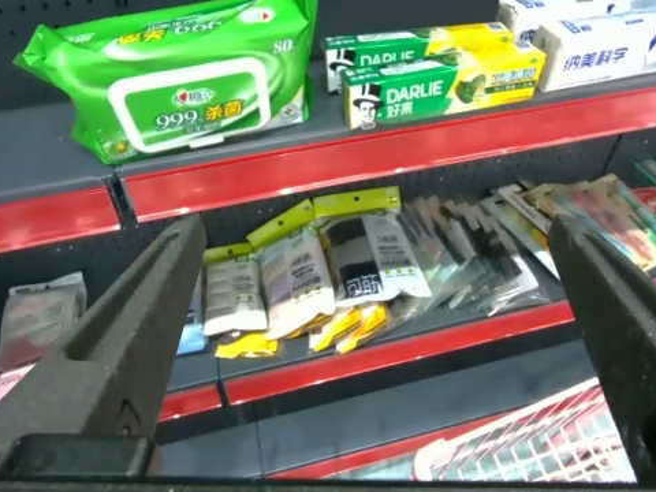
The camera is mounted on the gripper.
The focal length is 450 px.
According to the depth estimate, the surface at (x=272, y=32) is 330 mm from the camera.
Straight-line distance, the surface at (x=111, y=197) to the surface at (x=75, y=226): 40 mm.
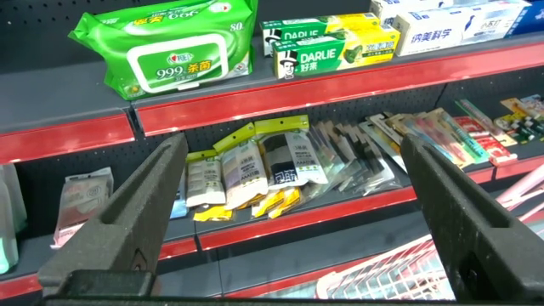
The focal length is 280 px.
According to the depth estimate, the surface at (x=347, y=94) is 418 mm from the camera.
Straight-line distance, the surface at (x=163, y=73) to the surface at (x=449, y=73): 433 mm.
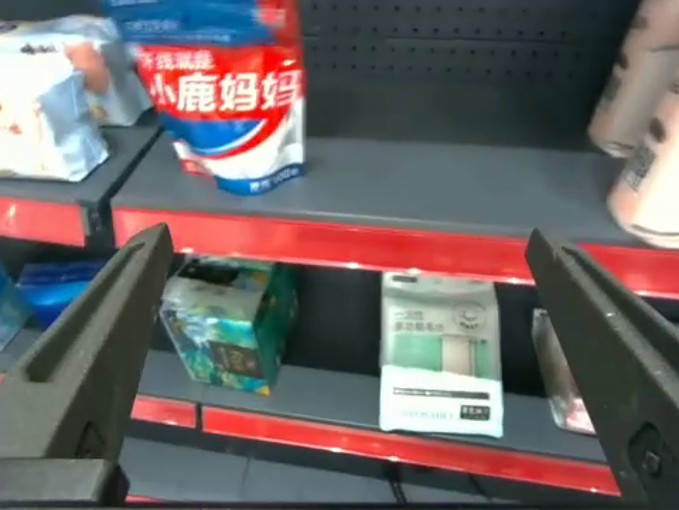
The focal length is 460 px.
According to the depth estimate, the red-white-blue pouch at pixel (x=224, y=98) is 381 mm from the camera.
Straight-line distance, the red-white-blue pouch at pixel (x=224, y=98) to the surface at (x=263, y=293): 301 mm.
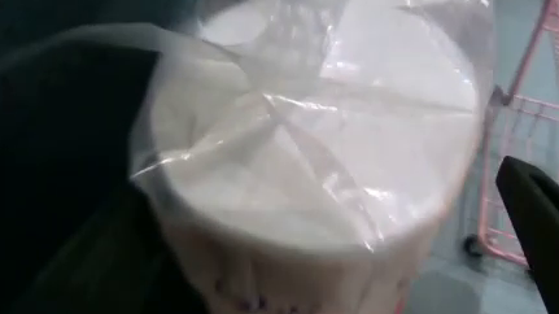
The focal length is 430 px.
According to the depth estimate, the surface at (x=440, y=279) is 1298 mm from the camera.
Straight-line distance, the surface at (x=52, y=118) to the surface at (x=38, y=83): 30 mm.
